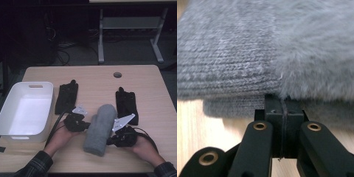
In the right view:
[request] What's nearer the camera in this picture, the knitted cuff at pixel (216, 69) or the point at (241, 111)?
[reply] The knitted cuff at pixel (216, 69).
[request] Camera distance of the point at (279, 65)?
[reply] 8.4 centimeters.
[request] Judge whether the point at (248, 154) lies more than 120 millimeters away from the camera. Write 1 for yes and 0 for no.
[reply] 0
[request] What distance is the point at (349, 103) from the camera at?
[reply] 11.1 centimeters.
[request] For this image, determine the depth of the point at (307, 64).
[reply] 9.0 centimeters.
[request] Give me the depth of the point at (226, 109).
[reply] 10.7 centimeters.
